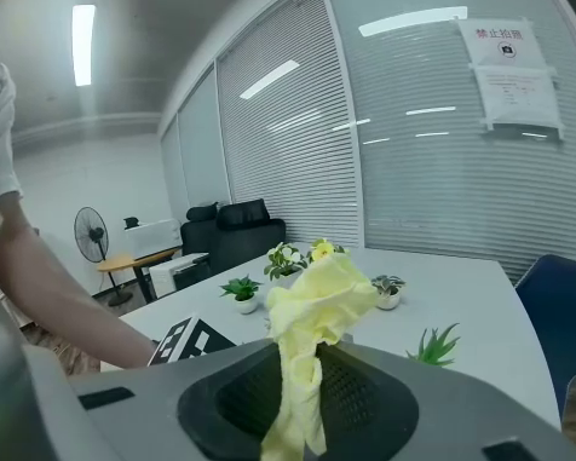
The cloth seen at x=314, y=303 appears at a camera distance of 9.4 cm.
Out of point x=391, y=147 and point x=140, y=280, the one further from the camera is point x=140, y=280.
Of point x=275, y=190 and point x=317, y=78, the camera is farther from point x=275, y=190.
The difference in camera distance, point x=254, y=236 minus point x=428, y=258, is 52.6 cm.
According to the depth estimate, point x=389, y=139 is 68.3 cm from the camera.
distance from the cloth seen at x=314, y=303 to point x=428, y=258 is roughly 73.2 cm
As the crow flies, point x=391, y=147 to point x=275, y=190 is 73.2 cm.
